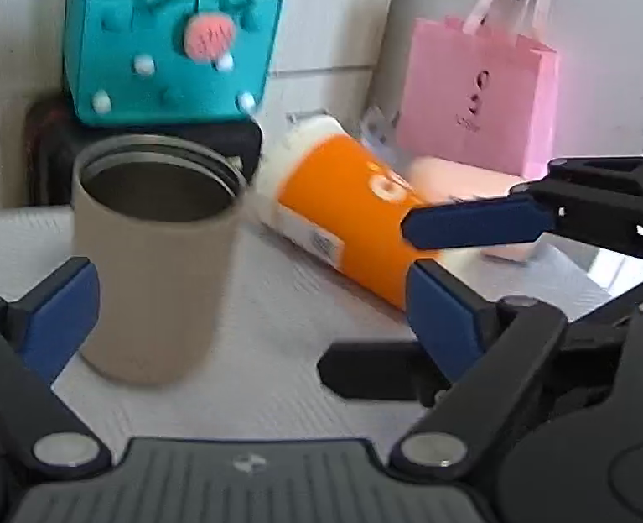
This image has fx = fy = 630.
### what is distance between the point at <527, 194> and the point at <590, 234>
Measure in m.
0.030

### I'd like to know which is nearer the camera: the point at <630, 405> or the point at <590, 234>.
point at <630, 405>

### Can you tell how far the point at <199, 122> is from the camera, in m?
0.909

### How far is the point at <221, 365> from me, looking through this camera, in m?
0.327

